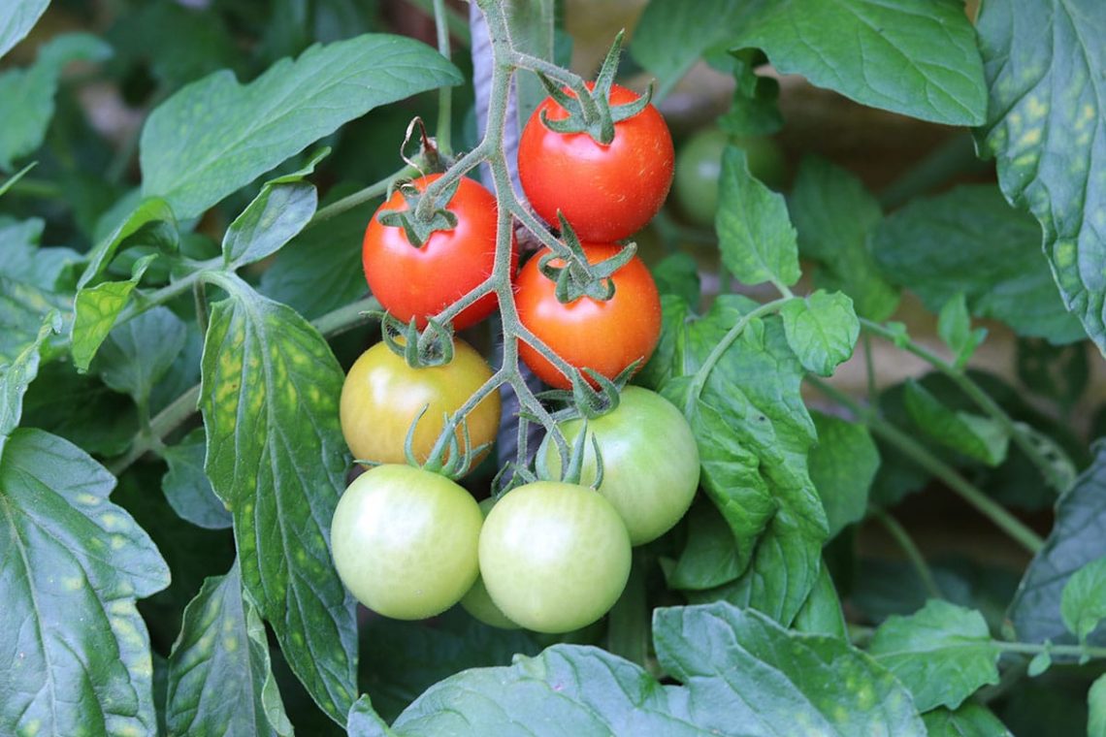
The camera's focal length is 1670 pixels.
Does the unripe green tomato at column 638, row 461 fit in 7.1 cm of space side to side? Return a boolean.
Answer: true
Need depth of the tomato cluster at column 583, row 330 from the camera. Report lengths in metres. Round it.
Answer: approximately 0.38 m
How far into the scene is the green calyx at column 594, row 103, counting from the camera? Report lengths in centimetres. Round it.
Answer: approximately 37 cm
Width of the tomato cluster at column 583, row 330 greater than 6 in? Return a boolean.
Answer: false
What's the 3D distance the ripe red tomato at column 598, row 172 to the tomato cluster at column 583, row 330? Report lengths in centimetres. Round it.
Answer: approximately 4 cm
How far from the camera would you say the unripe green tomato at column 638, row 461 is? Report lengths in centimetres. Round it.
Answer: approximately 38 cm
